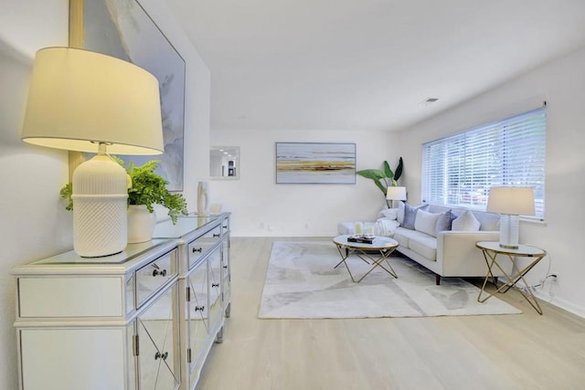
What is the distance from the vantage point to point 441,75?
10.1 feet

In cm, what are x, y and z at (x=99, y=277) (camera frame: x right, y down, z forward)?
(-58, 25, 82)

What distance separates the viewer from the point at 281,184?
20.2ft

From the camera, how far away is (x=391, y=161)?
247 inches

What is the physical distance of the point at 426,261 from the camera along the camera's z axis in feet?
11.1

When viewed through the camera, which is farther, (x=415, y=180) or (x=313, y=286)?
(x=415, y=180)

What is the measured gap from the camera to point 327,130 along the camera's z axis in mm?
6102

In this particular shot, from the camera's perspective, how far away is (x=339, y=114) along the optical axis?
483 cm

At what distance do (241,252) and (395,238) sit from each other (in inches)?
98.5

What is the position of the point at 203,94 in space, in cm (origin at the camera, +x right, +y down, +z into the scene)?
(-91, -103, 281)

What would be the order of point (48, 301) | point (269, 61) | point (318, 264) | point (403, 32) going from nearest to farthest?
point (48, 301), point (403, 32), point (269, 61), point (318, 264)

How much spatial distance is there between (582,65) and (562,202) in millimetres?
1243

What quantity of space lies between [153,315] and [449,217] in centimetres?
378

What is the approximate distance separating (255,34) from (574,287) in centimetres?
359

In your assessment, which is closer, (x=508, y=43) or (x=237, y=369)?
(x=237, y=369)

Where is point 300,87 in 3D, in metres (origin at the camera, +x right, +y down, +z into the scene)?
(0.10, -1.37, 3.50)

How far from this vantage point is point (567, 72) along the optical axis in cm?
261

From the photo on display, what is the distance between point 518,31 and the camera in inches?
86.5

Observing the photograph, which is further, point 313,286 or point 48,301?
point 313,286

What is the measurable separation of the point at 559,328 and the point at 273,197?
15.8 feet

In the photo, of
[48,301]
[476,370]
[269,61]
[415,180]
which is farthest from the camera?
[415,180]

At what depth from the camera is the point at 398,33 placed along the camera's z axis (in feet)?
7.42

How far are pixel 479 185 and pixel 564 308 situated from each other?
1.76 metres
